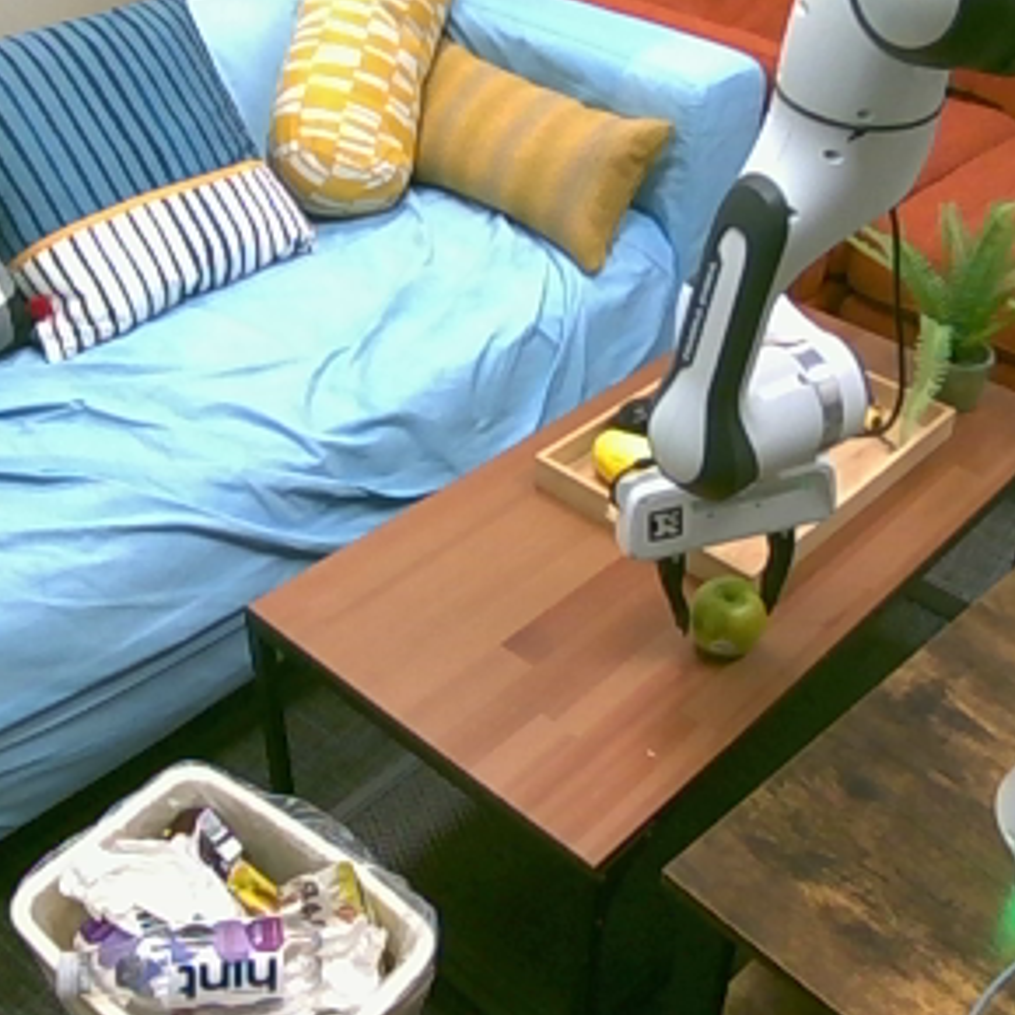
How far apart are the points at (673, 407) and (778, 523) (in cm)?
24.7
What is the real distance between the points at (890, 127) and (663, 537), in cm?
43.7
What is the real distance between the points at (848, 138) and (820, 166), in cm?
2.5
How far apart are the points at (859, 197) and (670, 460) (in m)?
0.24
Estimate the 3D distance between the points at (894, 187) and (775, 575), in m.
0.45
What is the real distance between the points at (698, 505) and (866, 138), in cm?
40.1
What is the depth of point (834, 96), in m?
0.90
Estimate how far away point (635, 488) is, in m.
1.19
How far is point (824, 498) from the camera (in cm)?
123.4
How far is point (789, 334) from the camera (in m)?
1.08
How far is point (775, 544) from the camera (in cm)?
125.4
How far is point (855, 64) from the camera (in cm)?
87.9
